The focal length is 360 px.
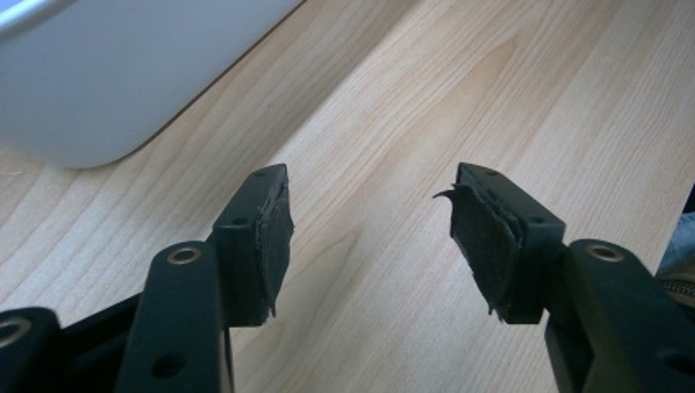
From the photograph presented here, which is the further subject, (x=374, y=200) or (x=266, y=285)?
(x=374, y=200)

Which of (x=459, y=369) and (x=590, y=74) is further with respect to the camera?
(x=590, y=74)

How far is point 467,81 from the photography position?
0.185 m

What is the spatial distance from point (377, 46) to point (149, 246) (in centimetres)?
14.2

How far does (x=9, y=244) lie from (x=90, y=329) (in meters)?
0.106

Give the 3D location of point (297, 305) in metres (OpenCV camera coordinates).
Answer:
(-0.020, 0.044, 0.143)

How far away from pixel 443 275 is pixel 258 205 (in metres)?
0.099

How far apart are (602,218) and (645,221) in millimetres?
24

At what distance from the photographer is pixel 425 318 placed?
149 mm

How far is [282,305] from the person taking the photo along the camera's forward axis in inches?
5.60

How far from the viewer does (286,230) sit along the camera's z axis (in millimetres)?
105

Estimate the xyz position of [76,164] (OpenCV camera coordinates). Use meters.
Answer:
(-0.106, -0.013, 0.137)

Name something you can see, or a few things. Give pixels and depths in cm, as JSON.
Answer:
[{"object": "tray", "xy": [100, 84], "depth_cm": 11.5}]

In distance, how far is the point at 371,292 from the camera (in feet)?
0.487

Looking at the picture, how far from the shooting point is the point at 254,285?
3.16 inches

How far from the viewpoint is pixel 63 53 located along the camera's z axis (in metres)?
0.099

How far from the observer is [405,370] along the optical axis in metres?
0.142
